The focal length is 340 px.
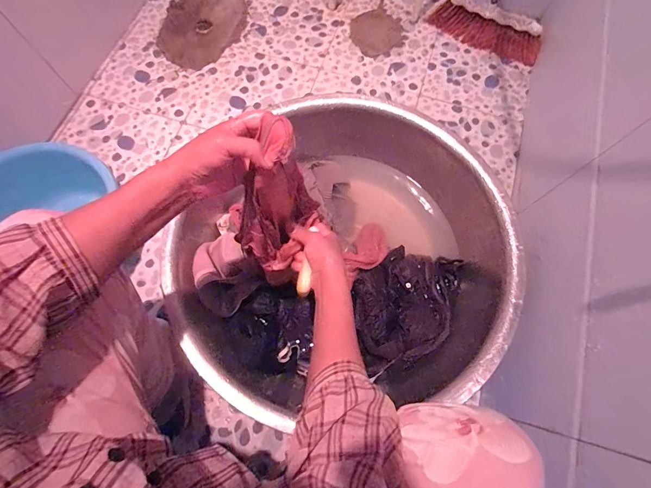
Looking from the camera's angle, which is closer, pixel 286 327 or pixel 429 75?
pixel 286 327

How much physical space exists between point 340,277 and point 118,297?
0.939 ft

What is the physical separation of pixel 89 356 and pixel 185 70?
932 mm

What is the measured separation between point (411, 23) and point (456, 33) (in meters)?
0.146

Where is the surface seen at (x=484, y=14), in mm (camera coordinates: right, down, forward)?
(477, -685, 1025)

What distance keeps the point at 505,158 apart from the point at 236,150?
2.732ft

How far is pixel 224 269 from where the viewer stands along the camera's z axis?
649 mm

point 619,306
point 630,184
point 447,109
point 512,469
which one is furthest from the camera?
point 447,109

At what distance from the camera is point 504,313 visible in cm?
60.7

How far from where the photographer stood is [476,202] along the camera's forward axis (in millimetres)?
732

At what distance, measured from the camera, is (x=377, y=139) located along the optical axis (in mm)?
803

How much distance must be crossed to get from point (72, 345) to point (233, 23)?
3.600 feet

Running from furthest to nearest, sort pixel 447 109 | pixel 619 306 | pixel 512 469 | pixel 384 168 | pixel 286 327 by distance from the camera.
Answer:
pixel 447 109
pixel 384 168
pixel 286 327
pixel 619 306
pixel 512 469

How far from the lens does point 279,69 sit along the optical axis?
1.025 metres

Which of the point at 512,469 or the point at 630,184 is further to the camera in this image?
the point at 630,184

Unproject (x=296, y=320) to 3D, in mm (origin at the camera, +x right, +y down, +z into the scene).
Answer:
(-60, 162, 724)

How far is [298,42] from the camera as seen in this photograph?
106.2cm

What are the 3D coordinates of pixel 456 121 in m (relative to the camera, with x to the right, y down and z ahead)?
(0.371, -0.348, 0.973)

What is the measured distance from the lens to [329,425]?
0.336 metres

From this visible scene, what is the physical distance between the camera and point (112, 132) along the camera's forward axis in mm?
953

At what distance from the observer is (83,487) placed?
0.229 m

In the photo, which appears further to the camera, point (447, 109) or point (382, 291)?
point (447, 109)

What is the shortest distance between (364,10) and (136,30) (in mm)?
737
